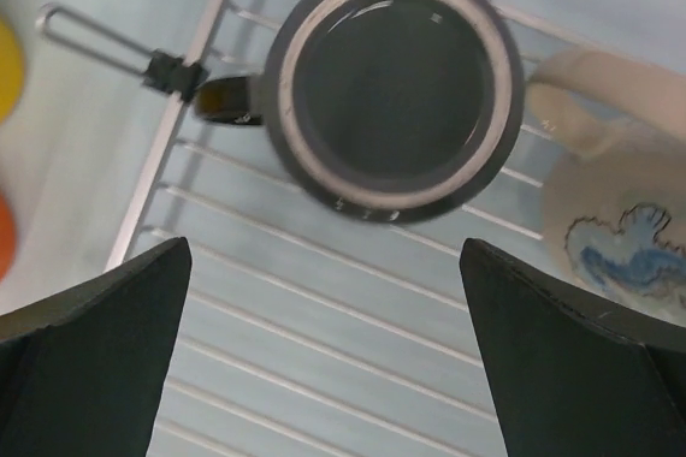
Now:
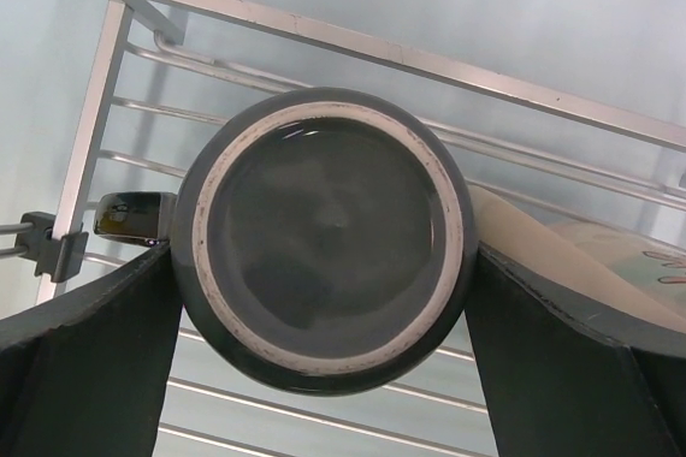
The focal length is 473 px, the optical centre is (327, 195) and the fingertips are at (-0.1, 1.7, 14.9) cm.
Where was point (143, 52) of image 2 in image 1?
out of view
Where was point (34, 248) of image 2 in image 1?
[162, 78]
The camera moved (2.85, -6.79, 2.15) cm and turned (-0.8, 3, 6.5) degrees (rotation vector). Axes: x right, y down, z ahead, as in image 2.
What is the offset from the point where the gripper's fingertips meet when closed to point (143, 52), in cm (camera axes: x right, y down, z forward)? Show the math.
In image 1: out of view, so can't triangulate
Depth by eye ≈ 21.6 cm
Right of the camera = (x − centre x) × depth ÷ focal length = (143 − 327) × 21.6 ÷ 473 = -8.4 cm
Down from the camera = (y − centre y) × depth ÷ focal length = (52 − 195) × 21.6 ÷ 473 = -6.5 cm
From the fingertips = (right, down, depth) − fingertips = (-8.4, -6.5, 21.6) − (-0.1, 1.7, 14.9) = (-8.3, -8.2, 6.7) cm
Between the fingers? no
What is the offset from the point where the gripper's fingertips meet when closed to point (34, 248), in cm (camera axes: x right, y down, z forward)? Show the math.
In image 1: (162, 78)
Lens distortion: small
Corrected for the turn = (162, 78) rotated by (0.8, -3, -6.5) degrees = (120, 90)
Disparity in y = 90 − 248 = -158 px
Pixels from centre = 90 − 195 = -105 px
Depth = (focal length × move down − pixels from centre × move ahead) ÷ disparity = (473 × (-6.79) − (-105) × 2.15) ÷ (-158) = (-3211.67 − (-225.75)) ÷ (-158) = -2985.92 ÷ (-158) = 18.9 cm
Right of the camera ≈ -11.9 cm
Down from the camera ≈ 2.2 cm
From the fingertips = (right, down, depth) − fingertips = (-11.9, 2.2, 18.9) − (-0.1, 1.7, 14.9) = (-11.8, 0.5, 4.0) cm
Between the fingers? no
